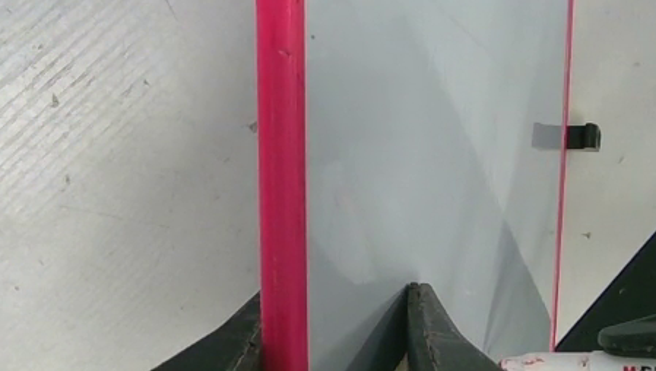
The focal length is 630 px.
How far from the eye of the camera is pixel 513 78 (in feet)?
0.709

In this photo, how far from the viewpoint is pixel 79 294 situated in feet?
0.952

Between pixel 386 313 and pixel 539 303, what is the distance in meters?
0.165

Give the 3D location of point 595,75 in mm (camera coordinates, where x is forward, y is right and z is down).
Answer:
(363, 156, -64)

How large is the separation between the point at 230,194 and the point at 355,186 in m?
0.193

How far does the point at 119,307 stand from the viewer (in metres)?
0.296

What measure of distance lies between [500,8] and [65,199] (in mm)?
200

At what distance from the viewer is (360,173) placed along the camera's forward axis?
0.122 metres

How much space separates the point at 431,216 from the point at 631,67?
0.275 meters

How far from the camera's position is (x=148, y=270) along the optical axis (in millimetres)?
298

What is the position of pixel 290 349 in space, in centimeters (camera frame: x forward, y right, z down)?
(10.3, -0.6, 2.7)

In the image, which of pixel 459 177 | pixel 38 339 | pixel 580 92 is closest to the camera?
pixel 459 177

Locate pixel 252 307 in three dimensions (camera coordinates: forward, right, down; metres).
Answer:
(0.122, -0.014, 0.024)

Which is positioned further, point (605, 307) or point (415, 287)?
point (605, 307)

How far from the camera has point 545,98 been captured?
10.21 inches

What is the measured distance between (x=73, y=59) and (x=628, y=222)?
323mm

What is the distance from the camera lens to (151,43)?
0.290m

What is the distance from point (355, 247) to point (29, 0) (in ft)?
0.716

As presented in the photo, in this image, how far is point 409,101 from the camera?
0.142m

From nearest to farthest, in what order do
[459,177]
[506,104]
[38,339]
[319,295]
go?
[319,295] → [459,177] → [506,104] → [38,339]

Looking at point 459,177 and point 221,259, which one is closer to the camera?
point 459,177

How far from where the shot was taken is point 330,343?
0.114 meters
